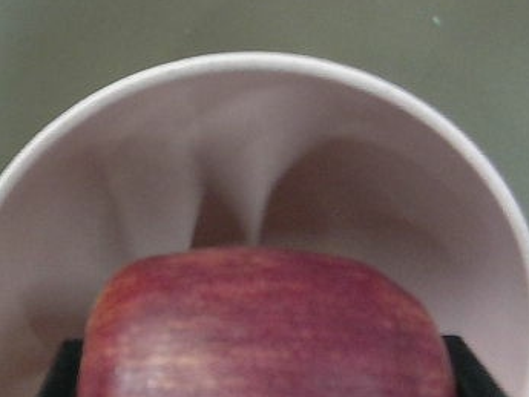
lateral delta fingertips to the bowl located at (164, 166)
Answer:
2.4 centimeters left
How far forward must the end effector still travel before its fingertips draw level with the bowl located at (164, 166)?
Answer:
3.9 centimeters
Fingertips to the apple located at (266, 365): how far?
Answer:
4.0 centimeters
